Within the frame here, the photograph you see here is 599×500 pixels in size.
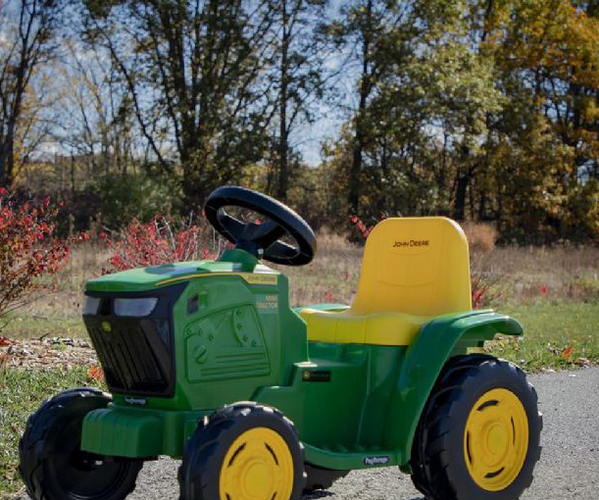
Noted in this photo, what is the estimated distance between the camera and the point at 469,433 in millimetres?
5150

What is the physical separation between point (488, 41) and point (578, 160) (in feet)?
27.7

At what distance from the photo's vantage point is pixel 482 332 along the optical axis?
5512 mm

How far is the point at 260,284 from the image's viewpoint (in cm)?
476

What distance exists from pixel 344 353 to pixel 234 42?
2655 cm

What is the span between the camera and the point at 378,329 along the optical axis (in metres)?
5.21

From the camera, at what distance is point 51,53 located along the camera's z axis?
31.0m

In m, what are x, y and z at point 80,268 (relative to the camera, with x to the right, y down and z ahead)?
(-4.44, 0.37, 19.59)

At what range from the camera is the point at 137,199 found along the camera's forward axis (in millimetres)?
27840

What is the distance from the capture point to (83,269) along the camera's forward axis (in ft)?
64.1

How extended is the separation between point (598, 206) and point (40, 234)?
32356 millimetres

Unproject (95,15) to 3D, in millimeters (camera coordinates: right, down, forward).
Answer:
(-6322, -7276, 30083)

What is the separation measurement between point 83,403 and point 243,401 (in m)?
0.92

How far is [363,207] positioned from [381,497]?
1120 inches

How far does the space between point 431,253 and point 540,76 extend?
1458 inches

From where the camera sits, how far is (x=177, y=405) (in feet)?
14.8

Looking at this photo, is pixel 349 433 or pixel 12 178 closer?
pixel 349 433

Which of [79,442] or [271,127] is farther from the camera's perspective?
[271,127]

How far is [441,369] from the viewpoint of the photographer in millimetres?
5187

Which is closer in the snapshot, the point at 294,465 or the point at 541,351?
the point at 294,465

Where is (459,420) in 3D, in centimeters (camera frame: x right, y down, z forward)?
(84, 89, 502)

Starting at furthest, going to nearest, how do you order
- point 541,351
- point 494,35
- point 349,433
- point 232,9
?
point 494,35 → point 232,9 → point 541,351 → point 349,433

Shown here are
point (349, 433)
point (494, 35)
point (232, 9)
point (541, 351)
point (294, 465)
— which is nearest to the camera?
point (294, 465)
